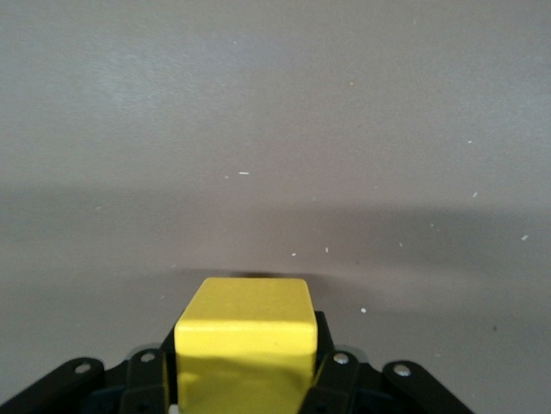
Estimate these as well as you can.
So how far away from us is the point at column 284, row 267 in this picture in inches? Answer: Around 7.2 in
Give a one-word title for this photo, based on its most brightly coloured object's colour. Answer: Yellow
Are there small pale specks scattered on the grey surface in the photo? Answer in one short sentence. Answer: Yes, small pale specks are scattered across the grey surface.
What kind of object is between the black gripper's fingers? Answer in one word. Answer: Block
